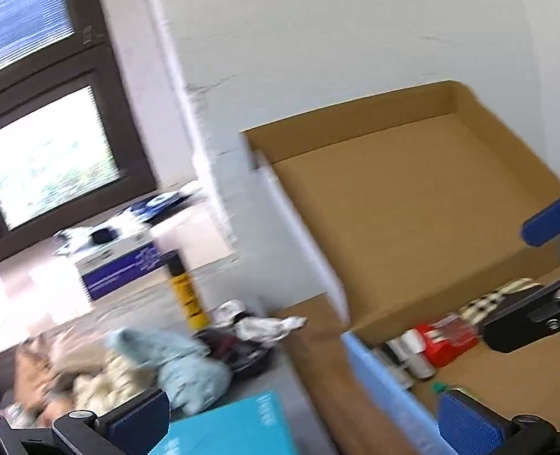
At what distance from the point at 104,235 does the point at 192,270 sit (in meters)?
0.210

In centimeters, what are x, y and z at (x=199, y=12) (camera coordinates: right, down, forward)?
(-10.1, -26.7, 45.9)

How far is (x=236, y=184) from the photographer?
525mm

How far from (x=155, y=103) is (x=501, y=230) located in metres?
1.064

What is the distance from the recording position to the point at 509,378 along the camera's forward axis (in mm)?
315

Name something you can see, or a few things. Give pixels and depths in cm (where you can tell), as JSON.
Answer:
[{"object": "checked case", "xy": [499, 299]}, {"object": "box", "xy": [399, 215], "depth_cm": 45.4}]

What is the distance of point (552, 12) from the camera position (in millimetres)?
507

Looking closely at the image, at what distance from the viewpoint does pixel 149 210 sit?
0.932m

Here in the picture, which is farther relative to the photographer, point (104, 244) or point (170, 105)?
point (170, 105)

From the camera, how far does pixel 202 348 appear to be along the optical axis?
367mm

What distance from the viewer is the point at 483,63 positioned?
565 millimetres

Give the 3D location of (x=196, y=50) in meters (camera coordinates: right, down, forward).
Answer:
(-0.102, -0.218, 0.472)

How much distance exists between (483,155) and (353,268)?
26.7 centimetres

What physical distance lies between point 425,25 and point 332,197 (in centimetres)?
30.7

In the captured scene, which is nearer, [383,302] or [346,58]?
[383,302]

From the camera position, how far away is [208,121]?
19.59 inches

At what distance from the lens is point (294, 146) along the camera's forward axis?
0.518 meters

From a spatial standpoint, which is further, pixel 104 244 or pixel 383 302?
pixel 104 244
